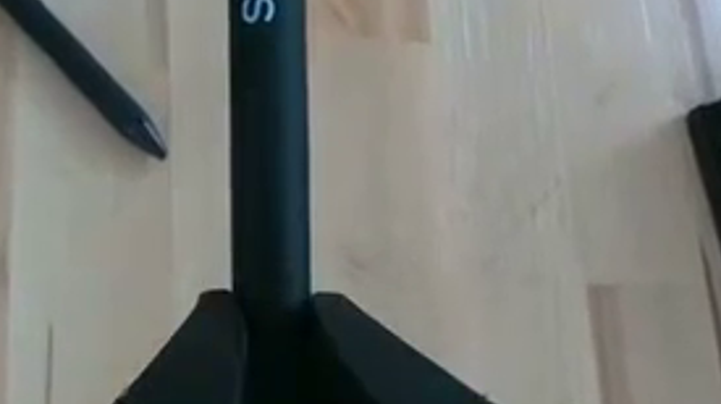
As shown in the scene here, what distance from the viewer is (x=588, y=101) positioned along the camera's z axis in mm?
303

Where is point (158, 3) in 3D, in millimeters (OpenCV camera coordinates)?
(-63, -62, 259)

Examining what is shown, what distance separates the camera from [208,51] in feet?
0.86

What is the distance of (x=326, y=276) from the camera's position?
0.26 metres

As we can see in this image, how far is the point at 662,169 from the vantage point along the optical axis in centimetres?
30.6

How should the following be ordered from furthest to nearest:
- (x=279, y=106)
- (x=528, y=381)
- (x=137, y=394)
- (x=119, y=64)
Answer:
(x=528, y=381)
(x=119, y=64)
(x=279, y=106)
(x=137, y=394)

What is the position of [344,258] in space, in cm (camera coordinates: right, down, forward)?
(-0.6, 1.7, 26.0)

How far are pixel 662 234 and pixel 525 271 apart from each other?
0.05 meters

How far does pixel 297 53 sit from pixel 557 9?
22.3 cm

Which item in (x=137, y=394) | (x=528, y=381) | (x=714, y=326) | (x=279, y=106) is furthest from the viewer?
(x=714, y=326)

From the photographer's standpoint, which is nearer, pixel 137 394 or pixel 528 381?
pixel 137 394

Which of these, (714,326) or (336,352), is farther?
(714,326)

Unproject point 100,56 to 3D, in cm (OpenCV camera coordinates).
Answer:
(-7.9, -4.4, 24.9)

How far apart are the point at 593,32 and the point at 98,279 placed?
0.618 ft

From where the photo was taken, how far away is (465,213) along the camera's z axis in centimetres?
27.7

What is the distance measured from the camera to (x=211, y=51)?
261 millimetres

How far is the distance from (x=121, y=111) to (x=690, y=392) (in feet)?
0.64

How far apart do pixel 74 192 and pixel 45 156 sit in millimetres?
14

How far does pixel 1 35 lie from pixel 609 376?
21.2cm

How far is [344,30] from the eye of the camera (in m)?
0.28

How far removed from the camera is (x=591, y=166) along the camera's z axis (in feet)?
0.97

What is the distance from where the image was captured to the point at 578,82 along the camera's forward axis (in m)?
0.30
